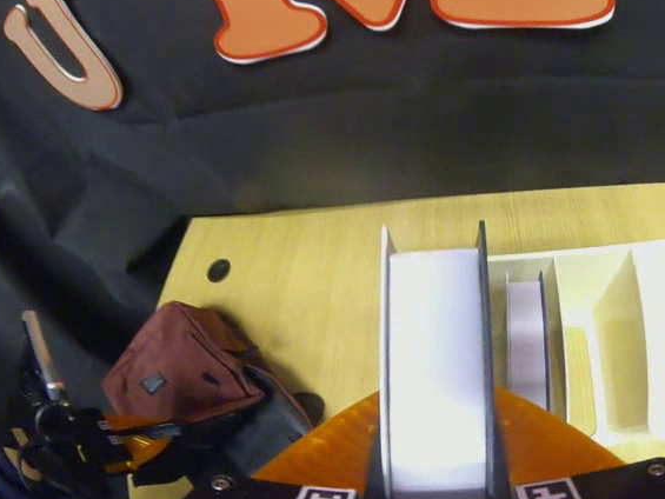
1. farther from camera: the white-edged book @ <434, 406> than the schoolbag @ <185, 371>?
no
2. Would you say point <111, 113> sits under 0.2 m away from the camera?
no
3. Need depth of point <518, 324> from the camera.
about 0.241 m
